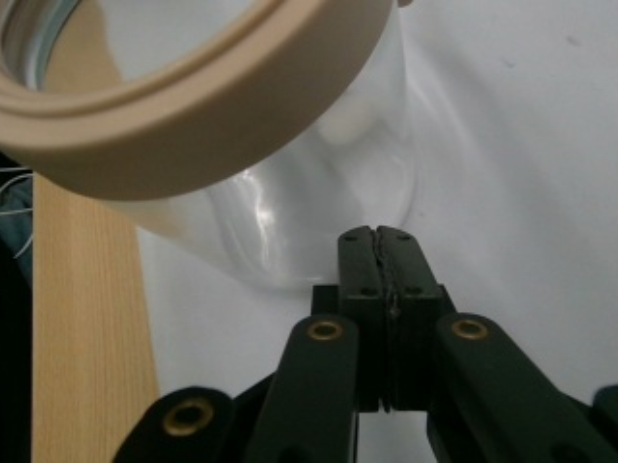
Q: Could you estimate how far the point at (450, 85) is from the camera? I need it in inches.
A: ~5.9 in
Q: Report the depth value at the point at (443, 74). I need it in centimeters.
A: ~15.1 cm
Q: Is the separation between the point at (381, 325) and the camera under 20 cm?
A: yes
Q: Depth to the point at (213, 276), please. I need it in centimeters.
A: ~15.4 cm
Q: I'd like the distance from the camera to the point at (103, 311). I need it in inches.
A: ~7.0 in
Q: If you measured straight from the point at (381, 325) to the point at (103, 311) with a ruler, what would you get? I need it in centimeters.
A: ~14.2 cm
